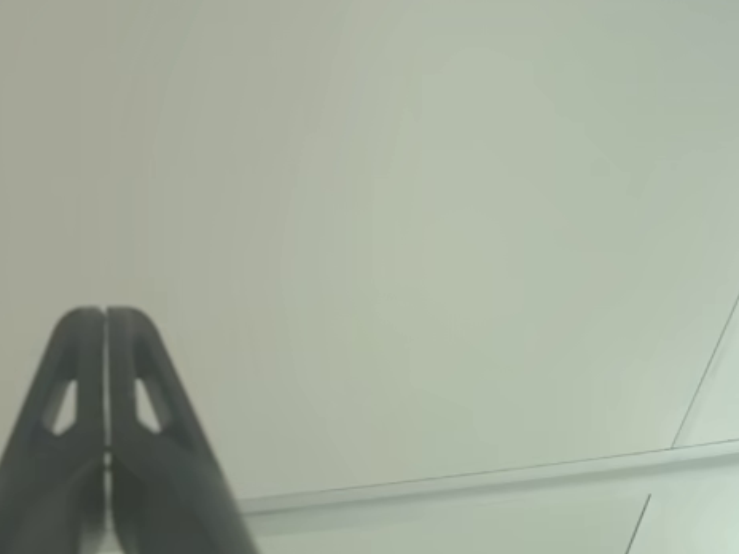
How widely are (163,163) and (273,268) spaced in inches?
6.44

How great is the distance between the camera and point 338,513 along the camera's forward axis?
0.999 m

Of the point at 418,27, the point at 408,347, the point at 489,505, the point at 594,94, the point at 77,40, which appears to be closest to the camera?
the point at 77,40

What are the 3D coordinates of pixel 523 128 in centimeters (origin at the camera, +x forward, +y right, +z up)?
(78.6, 13.4, 13.7)

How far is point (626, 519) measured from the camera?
3.832 feet

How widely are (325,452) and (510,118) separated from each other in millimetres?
428

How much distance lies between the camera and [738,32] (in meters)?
0.804

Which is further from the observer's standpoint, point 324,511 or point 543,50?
point 324,511

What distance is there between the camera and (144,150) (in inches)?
26.26

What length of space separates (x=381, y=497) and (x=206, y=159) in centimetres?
51.1

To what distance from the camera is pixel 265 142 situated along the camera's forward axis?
27.77 inches

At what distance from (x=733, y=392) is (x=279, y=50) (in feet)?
2.406

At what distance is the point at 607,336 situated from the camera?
96.9 centimetres

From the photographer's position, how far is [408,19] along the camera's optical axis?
689 millimetres

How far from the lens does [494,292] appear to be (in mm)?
885

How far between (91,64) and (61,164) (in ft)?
0.314

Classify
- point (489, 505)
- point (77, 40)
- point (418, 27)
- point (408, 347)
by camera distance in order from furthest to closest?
point (489, 505), point (408, 347), point (418, 27), point (77, 40)

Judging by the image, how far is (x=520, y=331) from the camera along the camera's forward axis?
3.038 ft

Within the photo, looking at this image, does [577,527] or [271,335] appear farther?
[577,527]

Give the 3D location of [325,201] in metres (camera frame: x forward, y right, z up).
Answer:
(0.761, -0.041, 0.072)

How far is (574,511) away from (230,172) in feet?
2.267

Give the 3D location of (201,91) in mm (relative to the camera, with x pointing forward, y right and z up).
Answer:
(657, -138, 159)

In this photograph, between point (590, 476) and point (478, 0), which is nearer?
point (478, 0)
